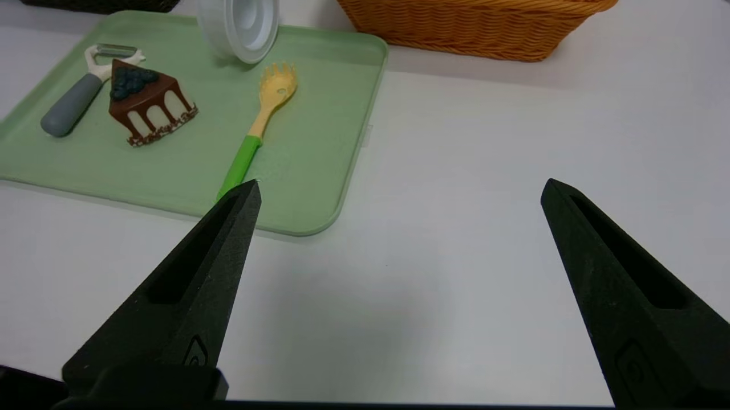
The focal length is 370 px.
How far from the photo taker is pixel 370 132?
1.215 feet

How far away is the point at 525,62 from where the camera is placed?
1.356 feet

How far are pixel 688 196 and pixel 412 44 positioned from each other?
1.018 feet

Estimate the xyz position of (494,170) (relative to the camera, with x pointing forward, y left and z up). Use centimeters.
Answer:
(34.0, -11.6, 3.4)

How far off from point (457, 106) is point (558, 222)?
0.974ft

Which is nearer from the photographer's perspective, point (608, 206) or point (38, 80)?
point (608, 206)

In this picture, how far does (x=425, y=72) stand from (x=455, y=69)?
0.111ft

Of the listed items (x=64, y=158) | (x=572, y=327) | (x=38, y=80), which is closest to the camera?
(x=572, y=327)

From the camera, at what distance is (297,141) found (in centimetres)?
36.6

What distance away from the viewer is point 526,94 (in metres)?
0.388

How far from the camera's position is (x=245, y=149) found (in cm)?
34.8

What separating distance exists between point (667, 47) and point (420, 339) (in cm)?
43.7

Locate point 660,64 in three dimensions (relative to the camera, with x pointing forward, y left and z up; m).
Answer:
(0.404, -0.322, 0.158)

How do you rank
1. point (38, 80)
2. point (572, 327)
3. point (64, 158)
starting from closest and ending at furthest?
point (572, 327) < point (64, 158) < point (38, 80)

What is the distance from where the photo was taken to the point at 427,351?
0.264m

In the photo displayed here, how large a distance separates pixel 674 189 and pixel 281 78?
39.0 cm

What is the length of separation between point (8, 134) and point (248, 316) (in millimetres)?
348

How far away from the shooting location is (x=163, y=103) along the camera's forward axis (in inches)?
14.06

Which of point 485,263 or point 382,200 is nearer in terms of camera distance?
point 485,263

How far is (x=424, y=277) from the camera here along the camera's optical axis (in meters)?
0.292

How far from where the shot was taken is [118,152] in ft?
1.215

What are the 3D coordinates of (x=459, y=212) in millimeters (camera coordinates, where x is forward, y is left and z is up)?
(320, -79, -4)

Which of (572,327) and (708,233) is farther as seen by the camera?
(708,233)
